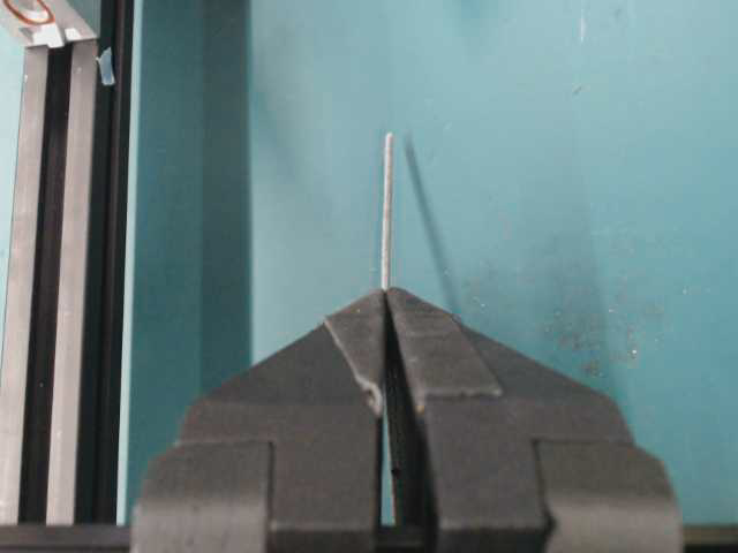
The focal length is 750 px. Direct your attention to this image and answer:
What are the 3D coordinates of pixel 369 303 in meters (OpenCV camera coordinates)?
(0.001, 0.003, 0.143)

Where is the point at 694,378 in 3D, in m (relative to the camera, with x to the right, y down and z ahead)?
(0.081, 0.022, 0.184)

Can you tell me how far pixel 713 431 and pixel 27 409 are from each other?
0.159m

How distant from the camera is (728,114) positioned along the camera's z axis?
0.648 feet

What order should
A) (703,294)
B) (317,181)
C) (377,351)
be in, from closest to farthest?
(377,351) → (703,294) → (317,181)

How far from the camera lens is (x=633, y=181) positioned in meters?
0.197

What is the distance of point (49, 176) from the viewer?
18.0 centimetres

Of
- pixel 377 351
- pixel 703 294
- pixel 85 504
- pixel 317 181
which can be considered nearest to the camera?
pixel 377 351

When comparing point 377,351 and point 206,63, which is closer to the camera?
point 377,351

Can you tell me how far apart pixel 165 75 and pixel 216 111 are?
0.067 feet

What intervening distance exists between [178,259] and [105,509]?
70 mm

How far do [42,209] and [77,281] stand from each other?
0.022 metres

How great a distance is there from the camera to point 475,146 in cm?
20.6

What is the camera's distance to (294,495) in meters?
0.078

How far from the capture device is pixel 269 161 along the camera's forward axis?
212mm

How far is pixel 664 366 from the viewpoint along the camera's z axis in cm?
18.5

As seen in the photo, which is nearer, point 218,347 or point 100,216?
point 100,216

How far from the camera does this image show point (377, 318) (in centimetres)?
13.1

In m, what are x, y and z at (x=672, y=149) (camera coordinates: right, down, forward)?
(0.081, -0.037, 0.198)

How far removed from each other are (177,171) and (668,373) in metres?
0.143

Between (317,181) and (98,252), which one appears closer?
(98,252)

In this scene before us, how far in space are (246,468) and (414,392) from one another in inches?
1.09

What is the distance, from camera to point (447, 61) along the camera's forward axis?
8.36 inches
